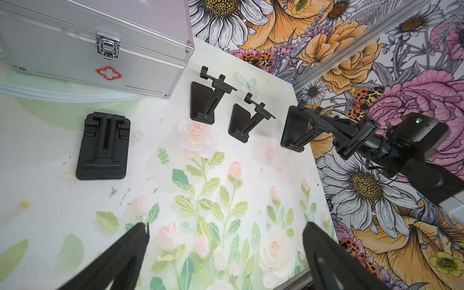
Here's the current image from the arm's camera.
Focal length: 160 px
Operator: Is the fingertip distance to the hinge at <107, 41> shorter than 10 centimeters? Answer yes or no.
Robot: No
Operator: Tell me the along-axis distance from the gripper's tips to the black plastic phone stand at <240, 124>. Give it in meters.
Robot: 0.431 meters
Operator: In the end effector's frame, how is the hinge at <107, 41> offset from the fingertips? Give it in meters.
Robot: 0.180 meters to the left, 0.102 meters up, 0.218 meters forward
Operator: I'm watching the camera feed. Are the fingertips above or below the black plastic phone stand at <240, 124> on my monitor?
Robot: Below
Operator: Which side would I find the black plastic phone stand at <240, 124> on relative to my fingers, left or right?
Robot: Right
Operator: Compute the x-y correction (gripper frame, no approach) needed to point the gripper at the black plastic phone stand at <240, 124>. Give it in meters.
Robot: 0.044 meters to the right, 0.107 meters down
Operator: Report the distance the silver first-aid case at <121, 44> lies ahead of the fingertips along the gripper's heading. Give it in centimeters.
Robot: 23.2 centimeters
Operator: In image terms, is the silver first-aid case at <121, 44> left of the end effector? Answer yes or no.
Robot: Yes
